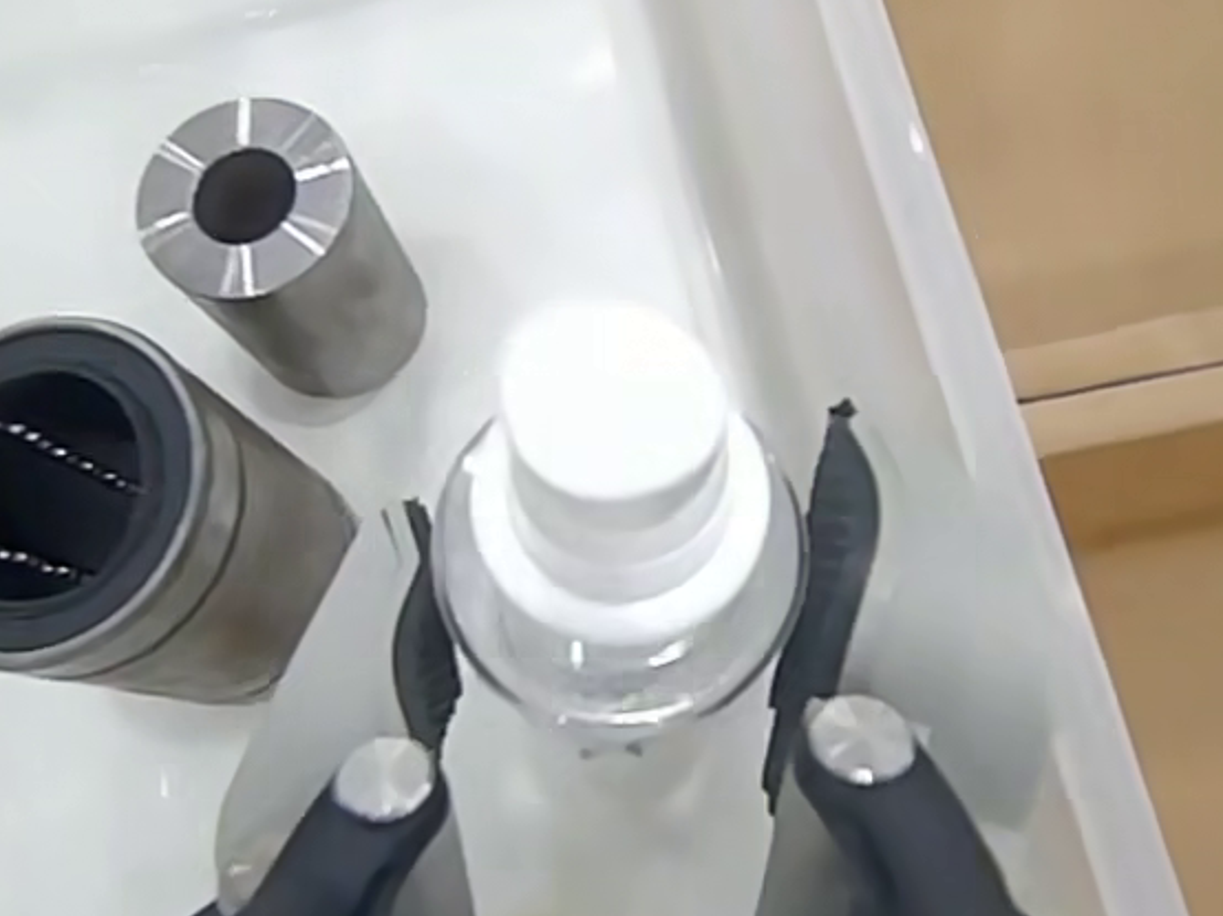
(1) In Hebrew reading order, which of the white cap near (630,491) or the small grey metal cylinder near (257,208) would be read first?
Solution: The white cap.
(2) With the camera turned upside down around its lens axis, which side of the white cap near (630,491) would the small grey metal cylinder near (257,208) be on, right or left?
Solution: Right.
